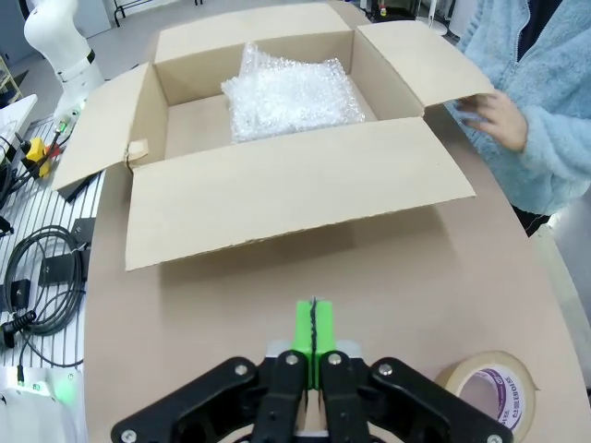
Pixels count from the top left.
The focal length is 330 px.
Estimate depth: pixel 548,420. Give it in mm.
approx. 251 mm
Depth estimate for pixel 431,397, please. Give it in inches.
approx. 3.2 in
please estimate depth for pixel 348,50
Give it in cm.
approx. 52.3 cm
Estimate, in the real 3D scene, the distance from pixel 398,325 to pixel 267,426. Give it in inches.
approx. 11.4 in
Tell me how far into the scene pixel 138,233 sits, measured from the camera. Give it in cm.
approx. 28.3 cm
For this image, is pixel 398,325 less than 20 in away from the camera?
yes
